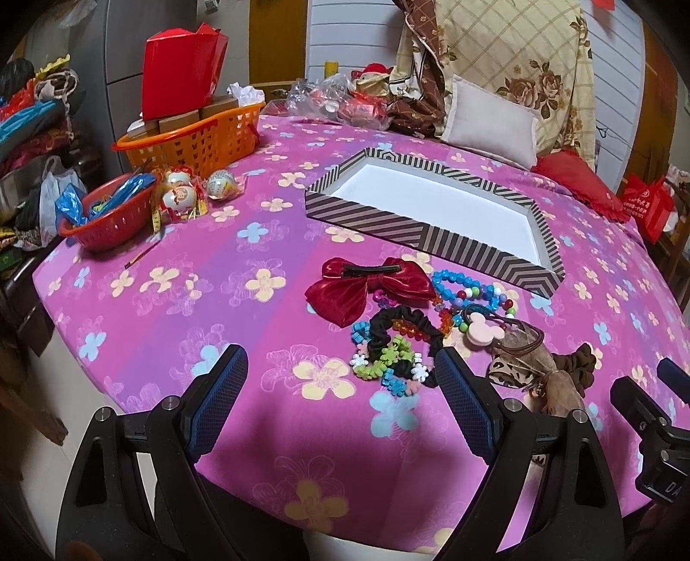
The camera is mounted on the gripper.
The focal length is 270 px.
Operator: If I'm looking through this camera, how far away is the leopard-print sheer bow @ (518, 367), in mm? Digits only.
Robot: 177
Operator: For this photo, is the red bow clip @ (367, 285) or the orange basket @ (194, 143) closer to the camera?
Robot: red bow clip
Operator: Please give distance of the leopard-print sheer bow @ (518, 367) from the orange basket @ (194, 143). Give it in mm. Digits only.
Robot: 515
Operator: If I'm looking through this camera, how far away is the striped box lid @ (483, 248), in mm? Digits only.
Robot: 250
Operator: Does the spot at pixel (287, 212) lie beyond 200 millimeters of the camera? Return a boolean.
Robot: True
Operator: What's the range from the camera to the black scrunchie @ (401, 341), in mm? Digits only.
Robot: 185
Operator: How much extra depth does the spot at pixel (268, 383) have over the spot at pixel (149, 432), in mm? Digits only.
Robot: 123
